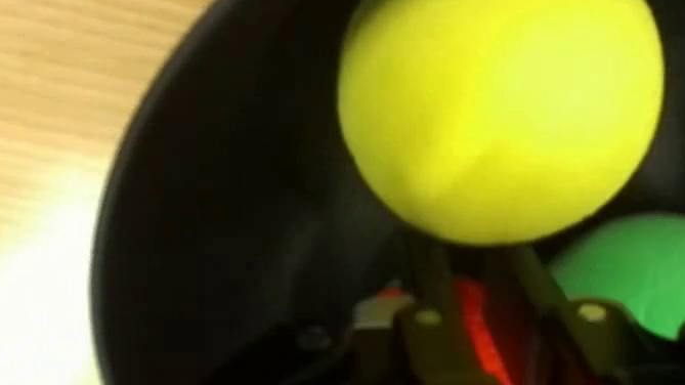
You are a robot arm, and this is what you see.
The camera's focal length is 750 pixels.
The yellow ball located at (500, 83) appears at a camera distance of 5.0in.
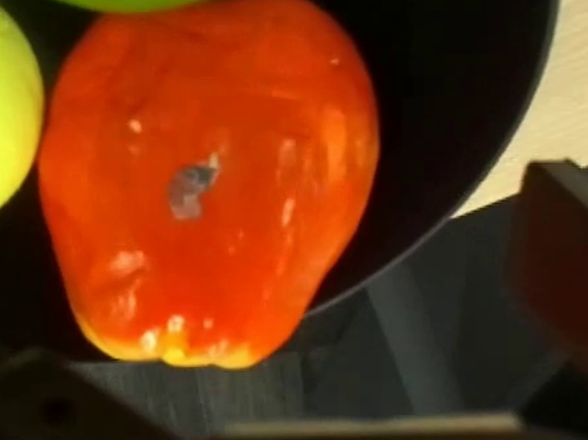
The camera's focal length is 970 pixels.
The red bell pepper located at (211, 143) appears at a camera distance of 7.9in.
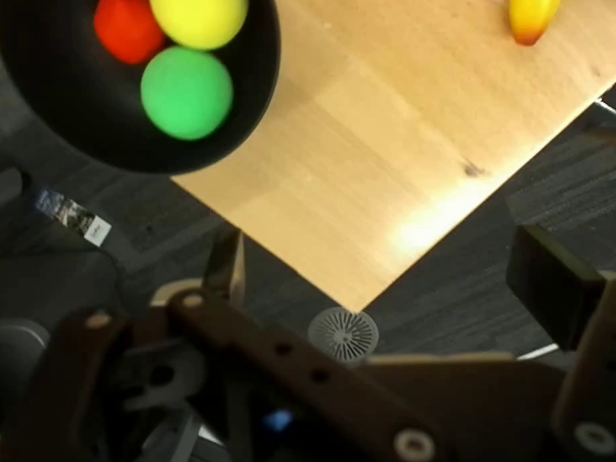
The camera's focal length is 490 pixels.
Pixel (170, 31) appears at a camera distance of 11.9in.
